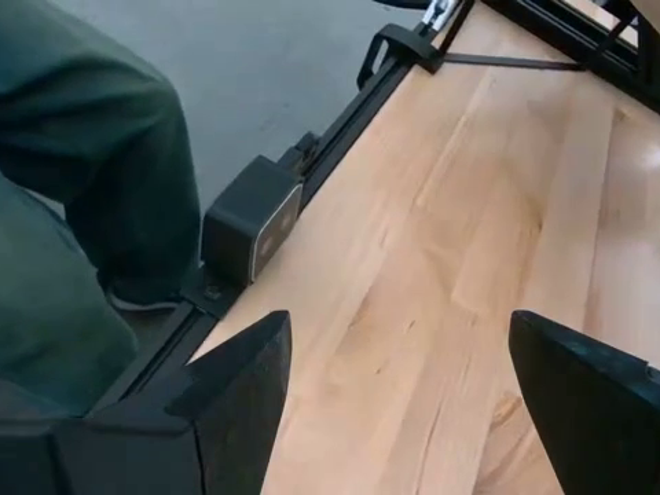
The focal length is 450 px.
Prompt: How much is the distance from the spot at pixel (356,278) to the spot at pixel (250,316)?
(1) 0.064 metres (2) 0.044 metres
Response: 1

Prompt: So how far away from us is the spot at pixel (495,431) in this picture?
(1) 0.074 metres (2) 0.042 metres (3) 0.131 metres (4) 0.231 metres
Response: 4

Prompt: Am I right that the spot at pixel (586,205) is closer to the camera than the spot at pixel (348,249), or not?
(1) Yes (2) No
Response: 2

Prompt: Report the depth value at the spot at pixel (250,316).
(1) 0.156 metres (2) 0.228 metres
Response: 2

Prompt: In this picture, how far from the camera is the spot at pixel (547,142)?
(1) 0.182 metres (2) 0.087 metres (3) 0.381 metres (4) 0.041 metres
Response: 3

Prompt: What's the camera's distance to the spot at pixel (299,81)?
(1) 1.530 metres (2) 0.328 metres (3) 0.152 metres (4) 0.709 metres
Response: 1

